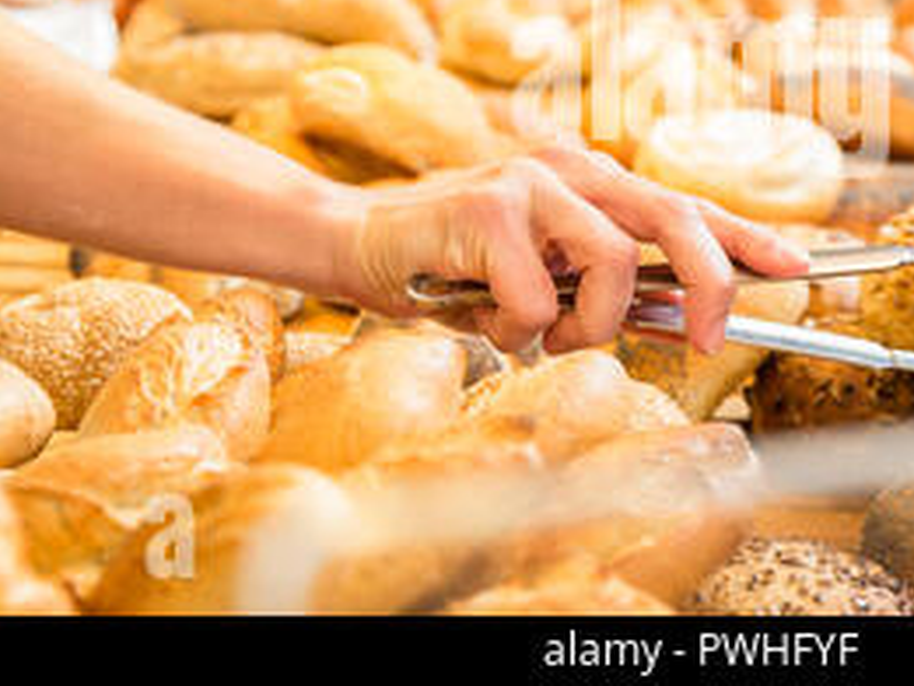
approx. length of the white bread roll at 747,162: 91 millimetres
